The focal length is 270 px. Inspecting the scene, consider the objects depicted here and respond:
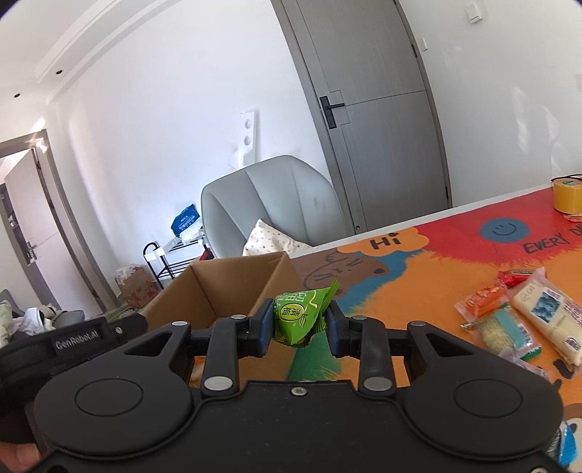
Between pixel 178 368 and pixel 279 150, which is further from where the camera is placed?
pixel 279 150

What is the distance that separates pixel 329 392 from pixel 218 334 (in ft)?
0.141

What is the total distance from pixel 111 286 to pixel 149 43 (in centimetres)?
230.6

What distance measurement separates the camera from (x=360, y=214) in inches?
77.22

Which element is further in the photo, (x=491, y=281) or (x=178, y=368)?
(x=491, y=281)

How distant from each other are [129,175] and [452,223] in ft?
7.745

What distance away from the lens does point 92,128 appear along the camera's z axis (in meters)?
1.776

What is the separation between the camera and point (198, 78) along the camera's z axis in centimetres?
161.8

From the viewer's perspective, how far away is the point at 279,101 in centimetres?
167.2

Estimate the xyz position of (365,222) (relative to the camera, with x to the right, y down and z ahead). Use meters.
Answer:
(0.492, -0.127, 1.985)

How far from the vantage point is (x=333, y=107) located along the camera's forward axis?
5.453ft

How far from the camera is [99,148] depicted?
1859 millimetres

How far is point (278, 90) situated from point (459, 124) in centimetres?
119.5

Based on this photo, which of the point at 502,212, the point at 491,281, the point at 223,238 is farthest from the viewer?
the point at 223,238

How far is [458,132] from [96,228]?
314.5cm

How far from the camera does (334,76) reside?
5.155 ft

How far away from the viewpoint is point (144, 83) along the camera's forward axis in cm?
162.9

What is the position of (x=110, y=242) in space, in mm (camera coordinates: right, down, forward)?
(-1897, 22, 2248)

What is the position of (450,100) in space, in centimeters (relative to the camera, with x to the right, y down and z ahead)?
(92.9, -85.5, 132.5)

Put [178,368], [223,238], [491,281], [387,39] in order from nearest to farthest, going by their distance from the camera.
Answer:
[178,368], [491,281], [223,238], [387,39]

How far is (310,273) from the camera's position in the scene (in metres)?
0.454

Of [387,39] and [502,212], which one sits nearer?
[502,212]

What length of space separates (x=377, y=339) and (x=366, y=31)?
2016 mm
